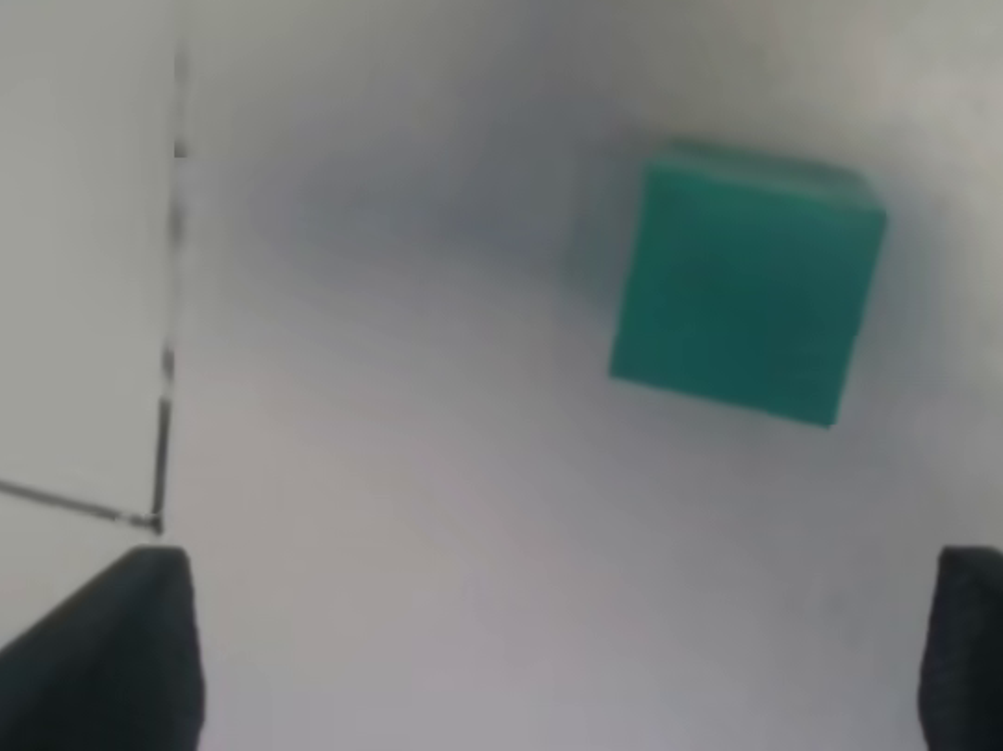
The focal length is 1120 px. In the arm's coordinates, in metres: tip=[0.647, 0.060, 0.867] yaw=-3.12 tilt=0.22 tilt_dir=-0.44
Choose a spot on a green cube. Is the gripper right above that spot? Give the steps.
Green cube: pixel (748, 284)
Going straight down, the gripper lands at: (645, 349)
Offset right in the picture ≈ 0.017 m
Offset up in the picture ≈ 0.014 m
Picture right, in the arm's axes = (cos(yaw), sin(yaw)) = (cos(-3.12), sin(-3.12)) = (-1.000, -0.022)
Picture up, in the arm's axes = (-sin(yaw), cos(yaw)) = (0.022, -1.000)
Move = offset right * picture right + offset up * picture up = 0.017 * (-1.000, -0.022) + 0.014 * (0.022, -1.000) = (-0.017, -0.014) m
Goal = tip + move = (0.647, 0.060) + (-0.017, -0.014) = (0.630, 0.046) m
Length of the move = sqrt((-0.017)^2 + (-0.014)^2) = 0.022 m
Lined up (within 0.02 m)? 0.022 >= 0.02, so no
